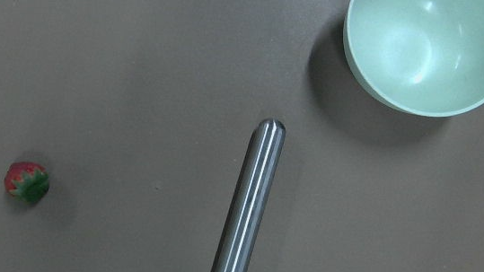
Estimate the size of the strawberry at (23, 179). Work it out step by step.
True span ≈ 3.3 cm
Edge pixels: (7, 172), (47, 189)
Apparent span = √((47 − 7)² + (189 − 172)²) = 43 px
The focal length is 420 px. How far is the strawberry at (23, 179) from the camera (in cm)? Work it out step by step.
Depth = focal length × true span ÷ apparent span = 420 × 3.3 ÷ 43 = 32.2 cm
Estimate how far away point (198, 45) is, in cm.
36.3
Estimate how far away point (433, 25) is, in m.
0.357
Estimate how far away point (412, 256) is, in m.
0.354
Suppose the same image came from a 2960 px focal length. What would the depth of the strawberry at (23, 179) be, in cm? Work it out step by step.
Depth = focal length × true span ÷ apparent span = 2960 × 3.3 ÷ 43 = 227.2 cm
